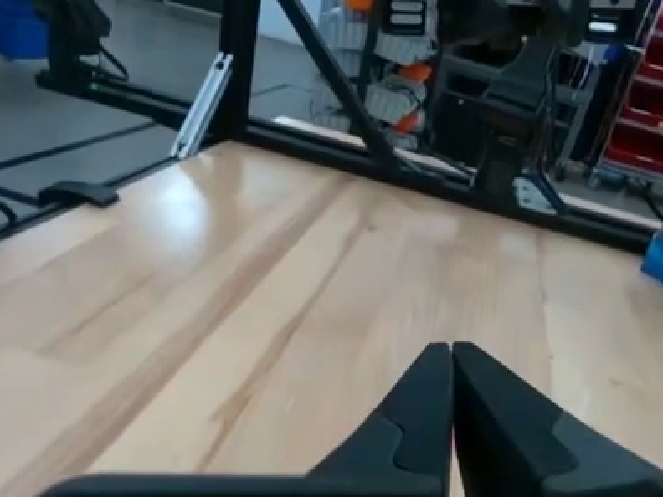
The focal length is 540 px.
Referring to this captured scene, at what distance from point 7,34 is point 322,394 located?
143.91 inches

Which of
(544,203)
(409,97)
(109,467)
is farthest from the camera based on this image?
(409,97)

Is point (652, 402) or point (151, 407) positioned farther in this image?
point (652, 402)

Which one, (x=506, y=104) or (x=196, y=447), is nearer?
(x=196, y=447)

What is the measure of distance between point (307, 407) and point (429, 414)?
0.832 feet

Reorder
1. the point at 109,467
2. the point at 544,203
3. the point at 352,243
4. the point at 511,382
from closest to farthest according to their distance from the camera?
the point at 511,382 → the point at 109,467 → the point at 352,243 → the point at 544,203

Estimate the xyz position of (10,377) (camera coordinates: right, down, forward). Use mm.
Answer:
(-167, 68, 302)

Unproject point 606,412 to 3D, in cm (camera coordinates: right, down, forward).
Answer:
(18.9, 11.3, 34.8)

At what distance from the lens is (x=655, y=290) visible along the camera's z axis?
544 mm

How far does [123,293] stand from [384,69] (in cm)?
242.9

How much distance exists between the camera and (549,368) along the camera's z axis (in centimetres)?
38.4

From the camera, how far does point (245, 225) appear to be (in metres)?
0.512

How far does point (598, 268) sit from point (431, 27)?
1.128 feet

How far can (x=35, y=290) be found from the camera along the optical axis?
37.3cm

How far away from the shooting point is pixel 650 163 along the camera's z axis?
3.583 metres

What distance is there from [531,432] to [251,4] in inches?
27.07

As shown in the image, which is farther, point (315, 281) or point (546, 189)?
point (546, 189)

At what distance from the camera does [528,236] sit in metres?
0.614

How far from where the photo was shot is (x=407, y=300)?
0.438 meters

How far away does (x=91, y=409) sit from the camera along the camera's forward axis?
0.290 metres

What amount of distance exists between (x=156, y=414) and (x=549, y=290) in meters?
0.370

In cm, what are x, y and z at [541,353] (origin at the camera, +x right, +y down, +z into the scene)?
(16.2, 8.2, 40.0)

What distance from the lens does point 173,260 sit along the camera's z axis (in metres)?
0.435
